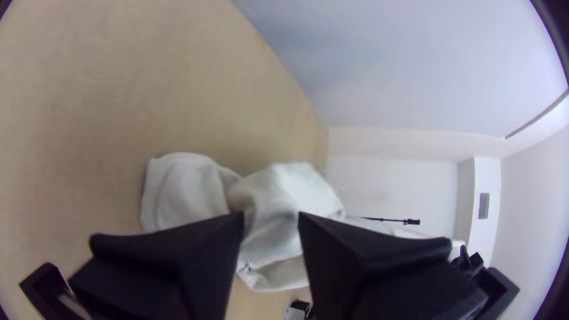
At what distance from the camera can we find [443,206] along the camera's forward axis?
4.913ft

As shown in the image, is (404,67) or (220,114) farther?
(404,67)

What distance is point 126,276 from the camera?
0.124 feet

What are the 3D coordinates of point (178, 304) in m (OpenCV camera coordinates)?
(-0.023, 0.036, 0.039)

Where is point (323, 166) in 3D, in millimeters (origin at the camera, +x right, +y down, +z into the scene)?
(208, 9, 784)

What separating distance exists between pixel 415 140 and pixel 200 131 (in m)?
1.417

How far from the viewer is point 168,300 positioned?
0.119 feet

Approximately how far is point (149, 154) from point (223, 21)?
0.672 ft

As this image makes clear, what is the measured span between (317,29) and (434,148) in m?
1.406

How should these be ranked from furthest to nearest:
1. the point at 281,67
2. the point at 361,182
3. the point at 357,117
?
the point at 361,182 > the point at 357,117 > the point at 281,67

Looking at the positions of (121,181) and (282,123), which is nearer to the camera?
(121,181)

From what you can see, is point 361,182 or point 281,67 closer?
point 281,67

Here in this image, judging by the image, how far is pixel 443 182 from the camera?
1.537m

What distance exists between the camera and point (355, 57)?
0.501 metres

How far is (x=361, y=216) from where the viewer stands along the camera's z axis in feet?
6.045

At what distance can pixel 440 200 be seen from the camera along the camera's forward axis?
1520mm

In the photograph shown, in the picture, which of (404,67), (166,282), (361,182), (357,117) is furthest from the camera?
(361,182)

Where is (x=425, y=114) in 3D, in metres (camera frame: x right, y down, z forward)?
(0.741, -0.236, 0.750)

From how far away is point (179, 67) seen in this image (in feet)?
0.594

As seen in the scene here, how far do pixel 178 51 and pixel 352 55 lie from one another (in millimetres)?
502

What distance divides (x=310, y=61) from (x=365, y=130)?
29.19 inches

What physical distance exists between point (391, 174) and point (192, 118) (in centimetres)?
206.1

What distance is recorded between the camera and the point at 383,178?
1.826 metres
